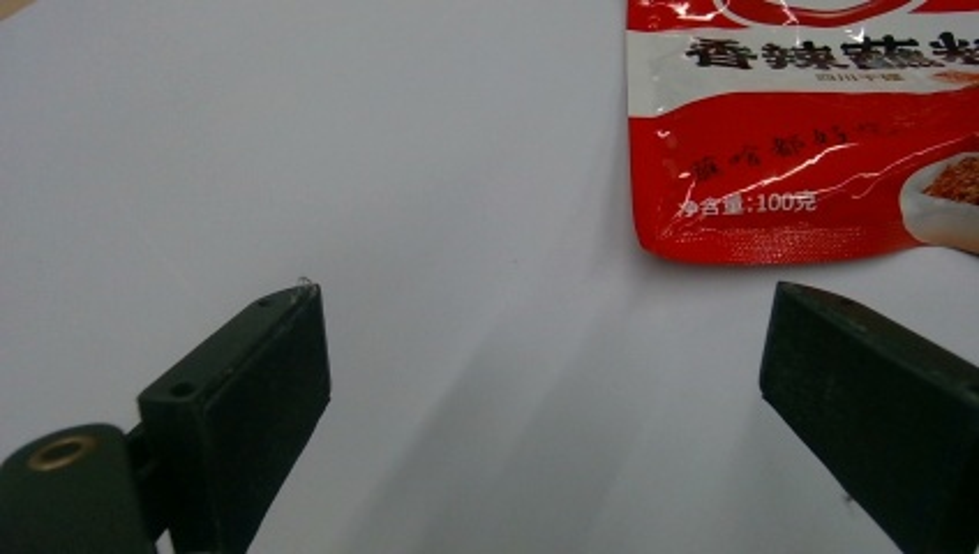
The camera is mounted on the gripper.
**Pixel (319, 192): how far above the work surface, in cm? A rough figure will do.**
0cm

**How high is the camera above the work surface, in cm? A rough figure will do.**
14cm

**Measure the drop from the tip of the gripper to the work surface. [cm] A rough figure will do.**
4cm

